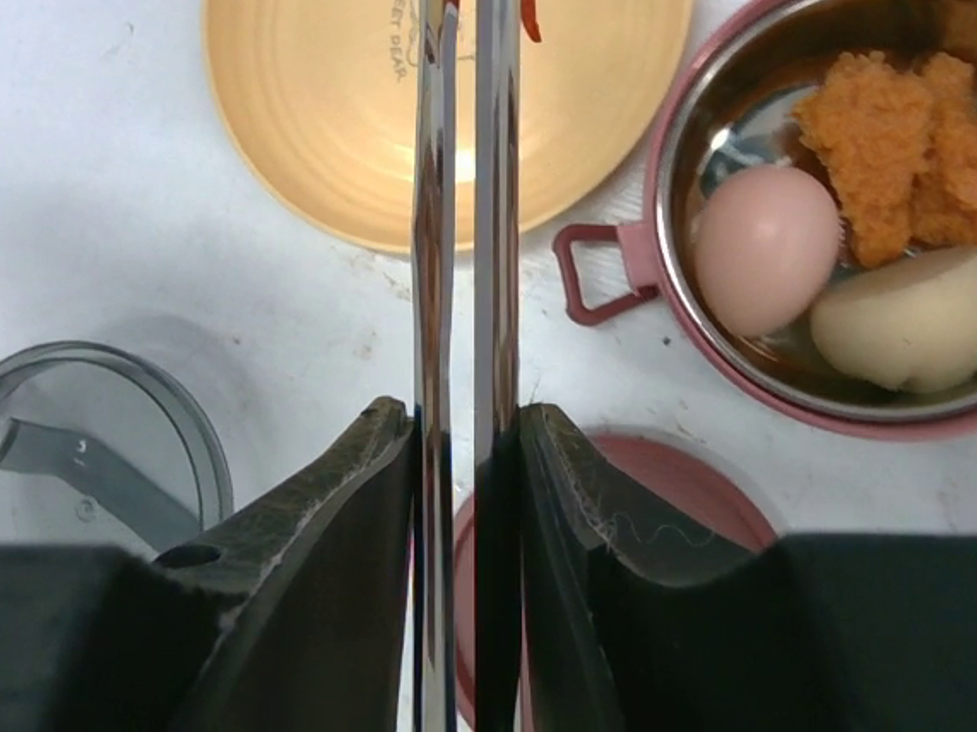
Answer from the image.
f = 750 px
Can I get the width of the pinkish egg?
46 millimeters
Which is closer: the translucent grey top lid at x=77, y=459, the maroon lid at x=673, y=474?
The maroon lid
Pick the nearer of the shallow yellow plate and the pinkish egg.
The pinkish egg
